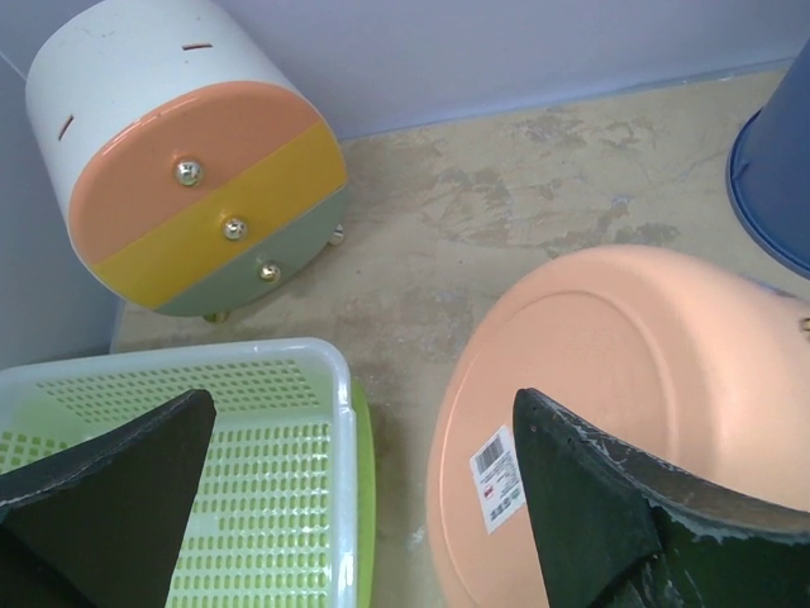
The horizontal offset in the image from the tool tip to the basket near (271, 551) is 10.0 cm left.
